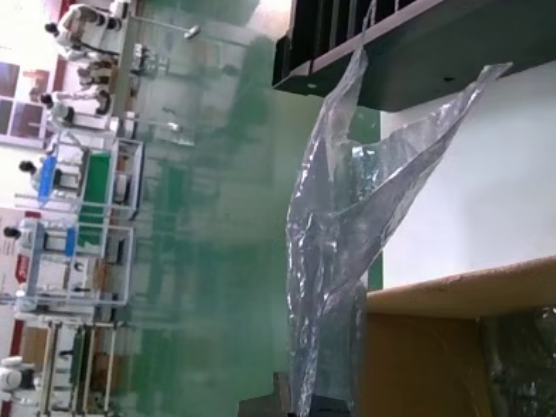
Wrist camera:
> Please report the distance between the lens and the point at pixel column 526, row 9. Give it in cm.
38 cm.
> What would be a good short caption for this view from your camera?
Clear plastic bag in a workshop, seen sideways
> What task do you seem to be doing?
You seem to be handling a clear plastic bag beside a cardboard box.
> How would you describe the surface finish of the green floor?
Smooth and glossy, with reflections
